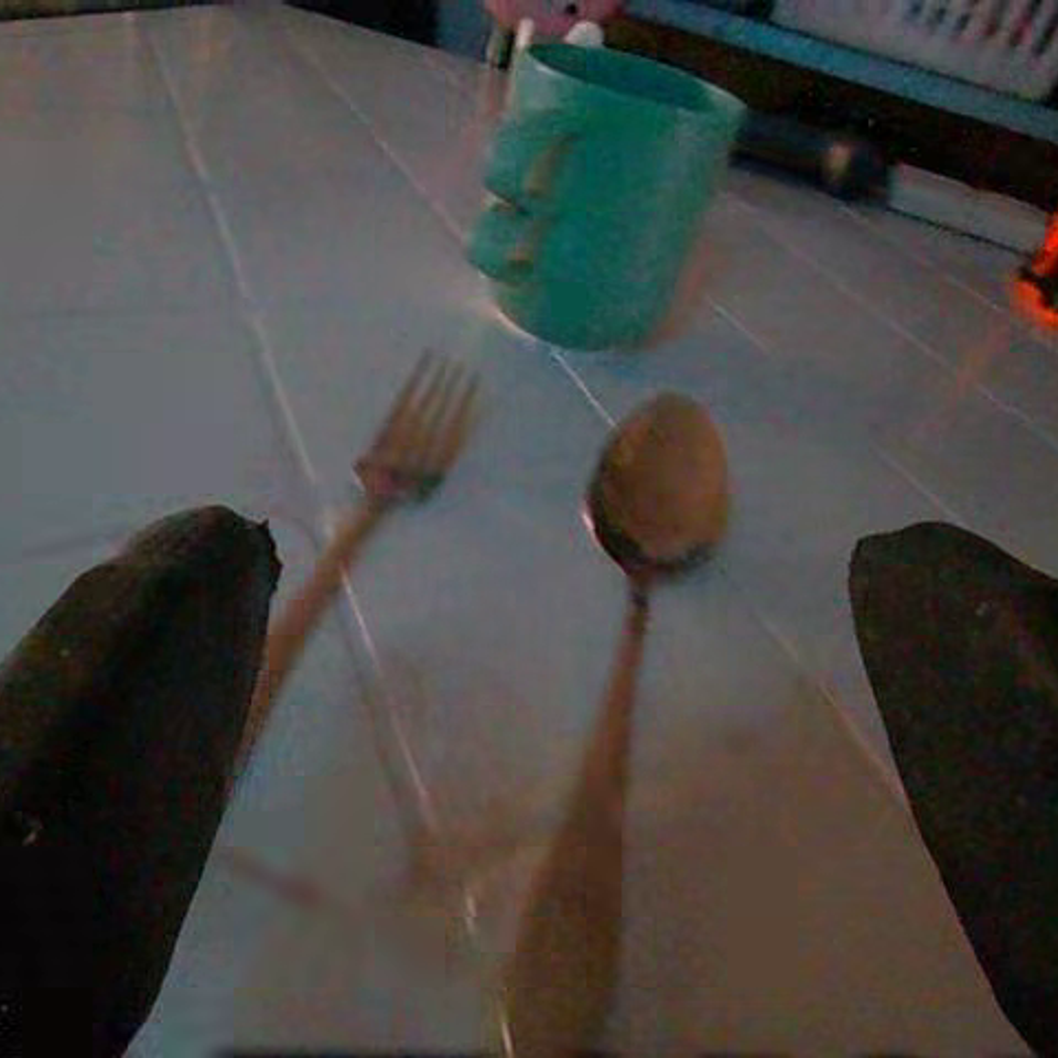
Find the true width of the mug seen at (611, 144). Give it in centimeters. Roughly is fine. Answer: ~7 cm
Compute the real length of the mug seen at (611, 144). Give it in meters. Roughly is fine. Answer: ~0.11 m
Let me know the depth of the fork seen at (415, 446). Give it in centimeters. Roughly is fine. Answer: ~25 cm
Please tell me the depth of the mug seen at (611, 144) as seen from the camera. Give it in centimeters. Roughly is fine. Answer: ~27 cm
